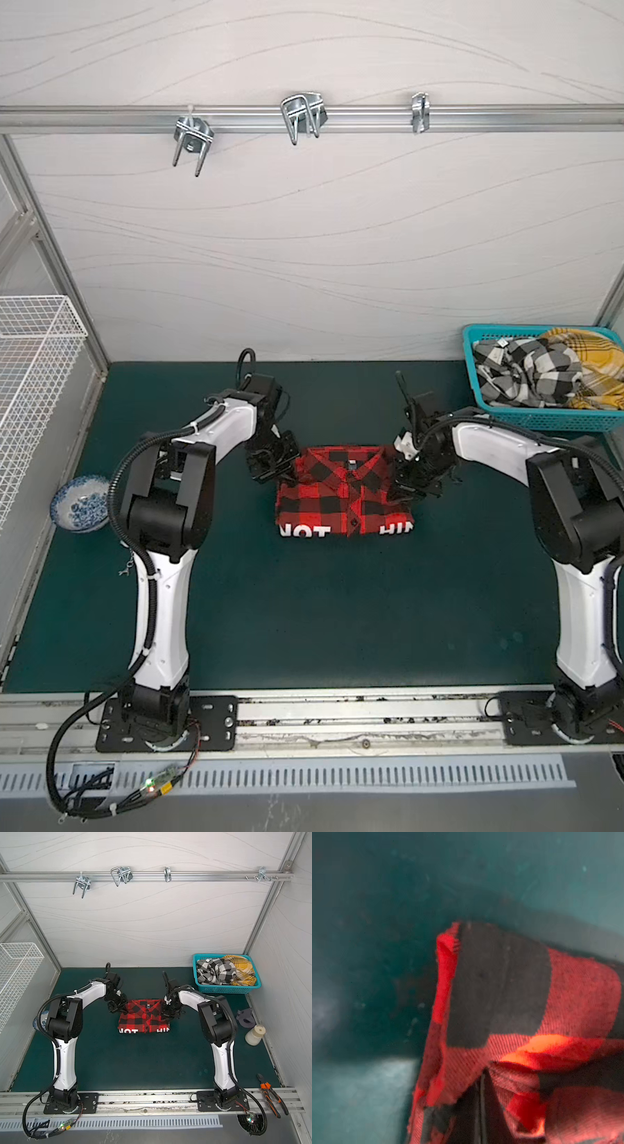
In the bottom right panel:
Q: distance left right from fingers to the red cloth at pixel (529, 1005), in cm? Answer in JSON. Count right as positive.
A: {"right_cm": 2}
